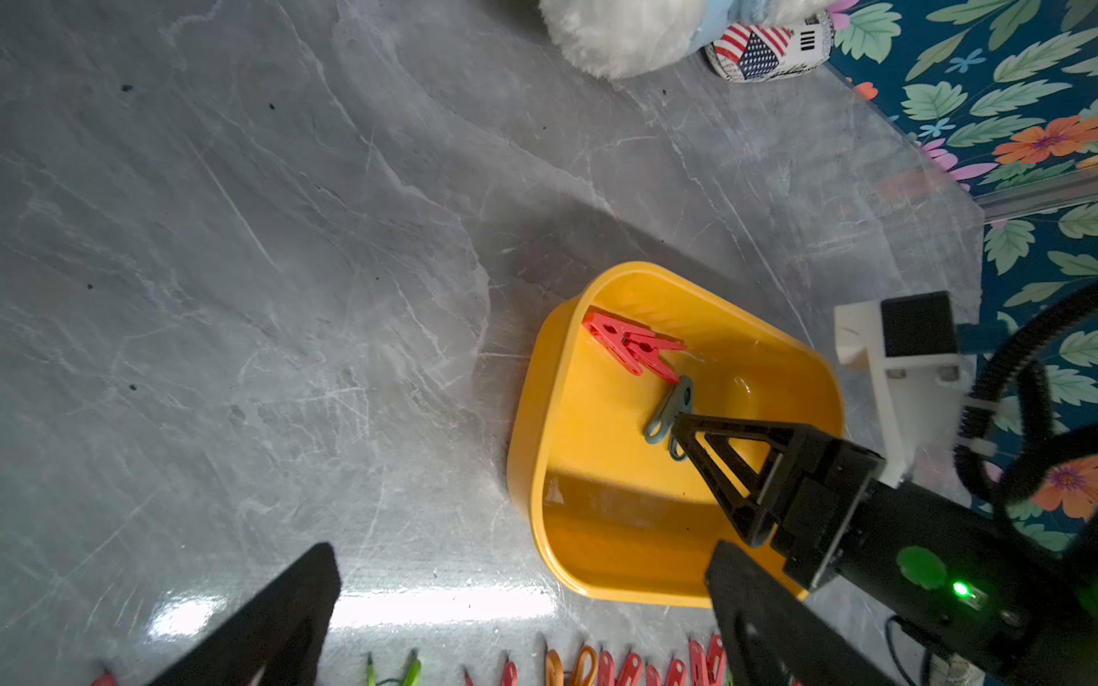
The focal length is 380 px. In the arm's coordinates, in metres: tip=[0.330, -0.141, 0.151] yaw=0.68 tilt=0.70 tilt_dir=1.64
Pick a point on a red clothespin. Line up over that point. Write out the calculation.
Red clothespin: at (642, 344)
Spot straight below the gripper: (425, 460)
Error right in the picture ≈ 0.143 m
Error up in the picture ≈ 0.066 m
Picture right, in the arm's axes = (cos(yaw), sin(yaw)) = (cos(0.68), sin(0.68)) = (0.778, 0.629)
Picture up, in the arm's axes = (-sin(yaw), cos(yaw)) = (-0.629, 0.778)
Move = error right × picture right + error up × picture up = 0.143 × (0.778, 0.629) + 0.066 × (-0.629, 0.778) = (0.070, 0.141) m
New position = tip + move = (0.330, -0.141) + (0.070, 0.141) = (0.400, 0.000) m
Length of the move = √(0.070² + 0.141²) = 0.157 m
Lined up to begin with (within 0.02 m)? 0.157 ≥ 0.02, so no
